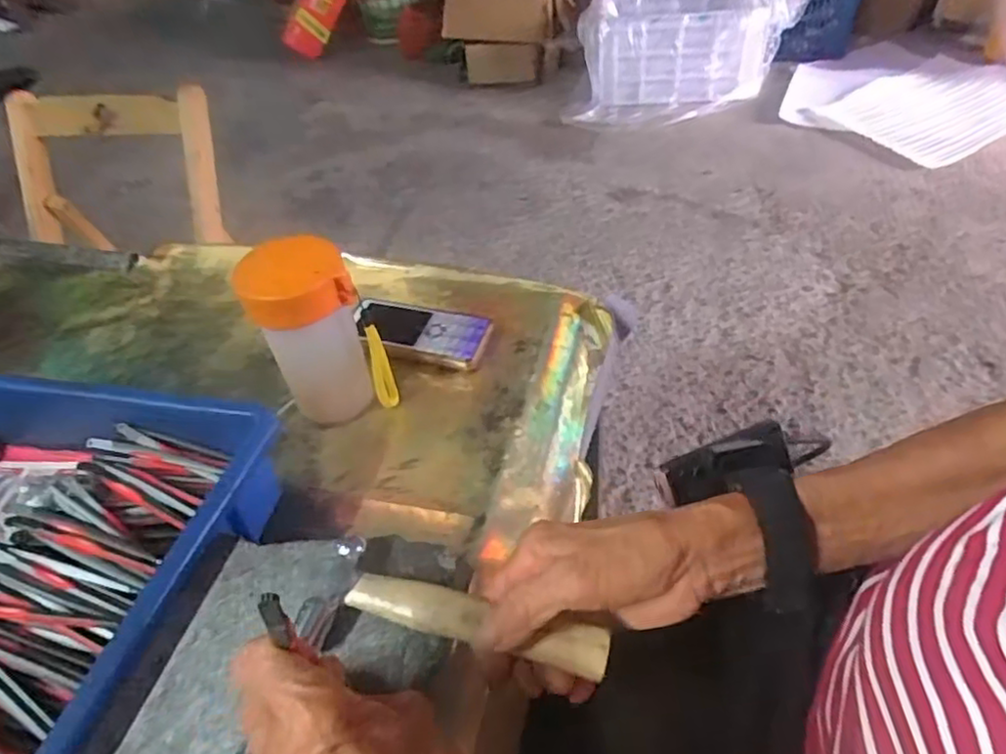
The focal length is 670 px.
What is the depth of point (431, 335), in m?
0.561
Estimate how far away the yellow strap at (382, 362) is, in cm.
49.9
